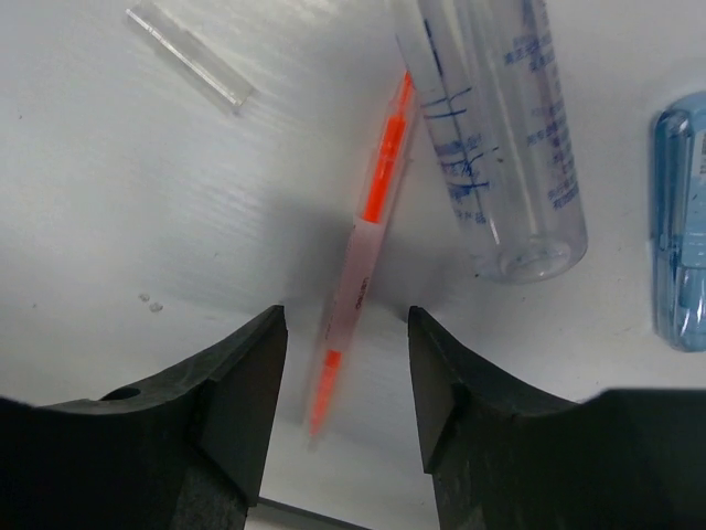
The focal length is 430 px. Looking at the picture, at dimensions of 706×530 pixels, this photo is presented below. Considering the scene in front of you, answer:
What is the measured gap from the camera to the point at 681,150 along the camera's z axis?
0.113 meters

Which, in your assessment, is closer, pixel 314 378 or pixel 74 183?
pixel 74 183

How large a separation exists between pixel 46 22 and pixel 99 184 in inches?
1.68

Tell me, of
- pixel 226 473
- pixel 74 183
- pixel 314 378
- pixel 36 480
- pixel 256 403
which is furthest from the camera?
pixel 314 378

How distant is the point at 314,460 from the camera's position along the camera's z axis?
183mm

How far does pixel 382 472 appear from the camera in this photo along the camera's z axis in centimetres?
18.6

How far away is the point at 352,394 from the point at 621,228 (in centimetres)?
10.9

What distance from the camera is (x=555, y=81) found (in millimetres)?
96

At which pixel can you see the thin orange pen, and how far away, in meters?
(370, 253), 0.138 meters

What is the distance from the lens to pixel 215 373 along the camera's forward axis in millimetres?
87

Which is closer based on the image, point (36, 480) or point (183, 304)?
point (36, 480)

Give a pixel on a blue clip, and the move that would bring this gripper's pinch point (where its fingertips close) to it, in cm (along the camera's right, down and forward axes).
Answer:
[684,221], offset (9.7, -3.1, -2.8)

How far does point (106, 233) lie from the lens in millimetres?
136

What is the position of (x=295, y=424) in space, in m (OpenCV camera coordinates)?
(-0.027, 0.065, 0.173)

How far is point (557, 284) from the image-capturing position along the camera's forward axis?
0.470 ft

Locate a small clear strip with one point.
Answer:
(191, 55)

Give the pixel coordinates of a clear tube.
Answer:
(507,142)

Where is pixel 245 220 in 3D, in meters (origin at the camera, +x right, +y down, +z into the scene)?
(-0.036, -0.013, 0.134)

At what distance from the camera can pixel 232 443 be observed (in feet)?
0.294

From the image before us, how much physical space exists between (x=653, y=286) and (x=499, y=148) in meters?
0.087

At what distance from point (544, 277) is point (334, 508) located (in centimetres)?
15.1
